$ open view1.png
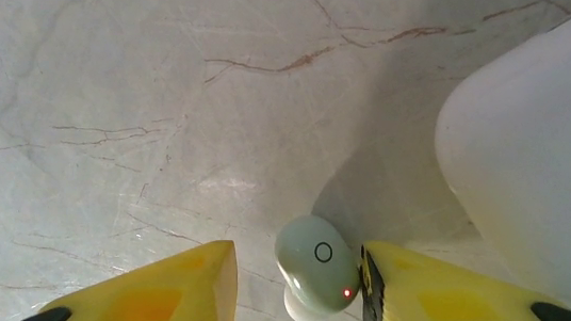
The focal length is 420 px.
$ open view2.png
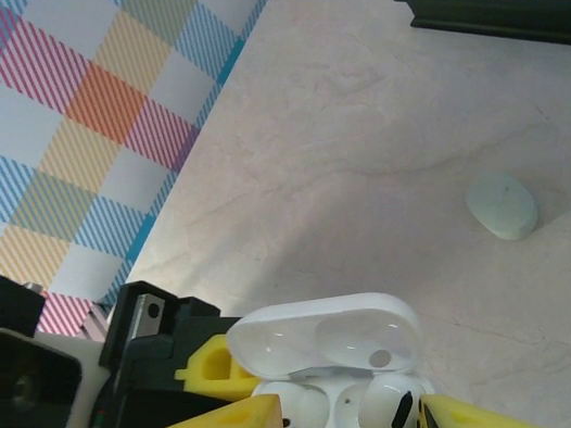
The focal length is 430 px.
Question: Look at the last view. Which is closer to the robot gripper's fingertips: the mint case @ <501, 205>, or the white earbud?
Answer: The white earbud

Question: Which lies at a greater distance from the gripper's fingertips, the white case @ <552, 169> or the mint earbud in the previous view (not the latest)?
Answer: The white case

